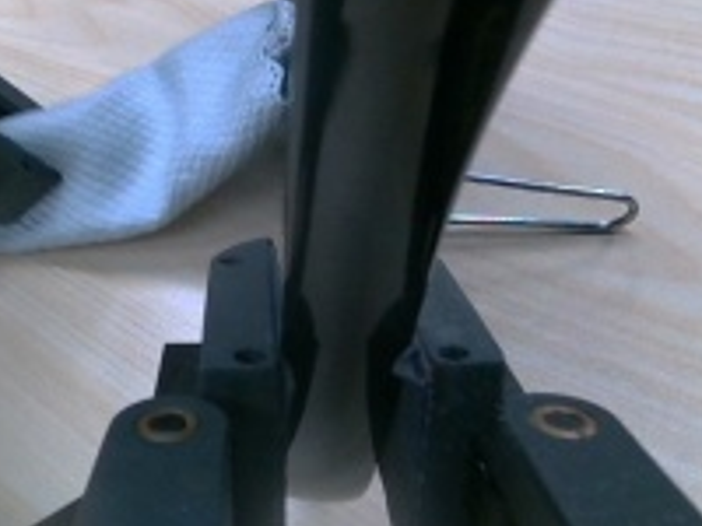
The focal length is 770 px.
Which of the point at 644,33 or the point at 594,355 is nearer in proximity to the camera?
the point at 594,355

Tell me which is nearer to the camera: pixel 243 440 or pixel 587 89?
pixel 243 440

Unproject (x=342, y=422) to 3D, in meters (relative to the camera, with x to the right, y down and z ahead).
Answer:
(-0.001, 0.018, 0.089)

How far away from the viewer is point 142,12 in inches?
10.61

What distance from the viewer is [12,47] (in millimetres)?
266

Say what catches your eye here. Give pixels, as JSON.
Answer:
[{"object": "wire clip", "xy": [542, 208]}]

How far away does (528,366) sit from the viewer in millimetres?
178

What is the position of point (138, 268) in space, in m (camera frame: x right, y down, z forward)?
(-0.058, 0.001, 0.203)

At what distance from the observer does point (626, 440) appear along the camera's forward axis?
2.84 inches

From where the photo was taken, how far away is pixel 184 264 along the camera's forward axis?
0.663 feet

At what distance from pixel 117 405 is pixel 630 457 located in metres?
0.138

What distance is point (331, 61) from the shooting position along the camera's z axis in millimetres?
56

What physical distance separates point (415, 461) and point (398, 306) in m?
0.017

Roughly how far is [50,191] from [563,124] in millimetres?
142

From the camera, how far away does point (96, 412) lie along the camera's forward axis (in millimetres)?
179

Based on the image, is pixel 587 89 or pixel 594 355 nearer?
pixel 594 355

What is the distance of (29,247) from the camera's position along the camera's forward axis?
0.205m

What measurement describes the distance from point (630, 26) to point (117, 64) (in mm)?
163
